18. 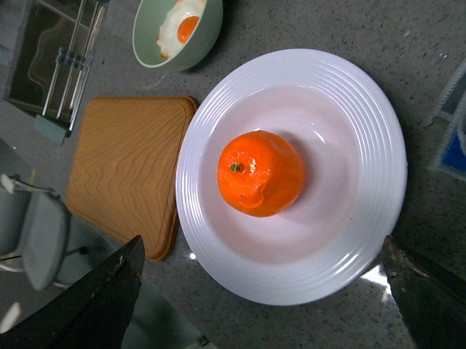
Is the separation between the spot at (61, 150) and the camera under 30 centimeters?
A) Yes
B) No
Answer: B)
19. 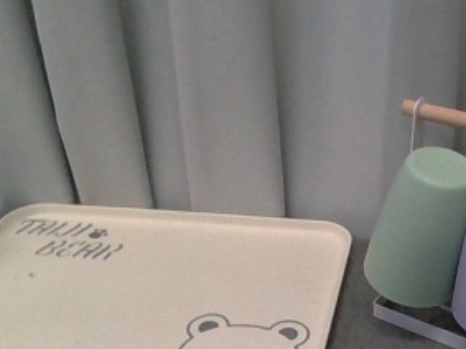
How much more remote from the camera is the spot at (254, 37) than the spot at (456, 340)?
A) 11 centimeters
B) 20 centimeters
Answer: A)
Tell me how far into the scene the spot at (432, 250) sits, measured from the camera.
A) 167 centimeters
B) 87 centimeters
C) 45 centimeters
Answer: C)
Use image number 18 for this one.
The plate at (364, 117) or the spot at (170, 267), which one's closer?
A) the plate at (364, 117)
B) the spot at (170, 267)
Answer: A)
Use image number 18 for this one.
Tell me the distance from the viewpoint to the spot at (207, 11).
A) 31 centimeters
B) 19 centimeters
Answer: A)
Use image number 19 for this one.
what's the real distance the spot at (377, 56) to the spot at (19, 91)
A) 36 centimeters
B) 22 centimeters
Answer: A)
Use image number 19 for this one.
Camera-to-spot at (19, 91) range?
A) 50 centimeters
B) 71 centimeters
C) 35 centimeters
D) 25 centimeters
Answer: B)
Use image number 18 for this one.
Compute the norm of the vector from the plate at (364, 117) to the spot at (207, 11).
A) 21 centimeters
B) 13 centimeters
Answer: A)
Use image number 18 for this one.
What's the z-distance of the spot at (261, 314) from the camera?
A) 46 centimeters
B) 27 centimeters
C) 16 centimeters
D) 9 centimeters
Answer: B)
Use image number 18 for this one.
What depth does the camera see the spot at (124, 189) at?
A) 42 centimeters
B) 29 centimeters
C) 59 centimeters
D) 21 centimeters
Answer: A)
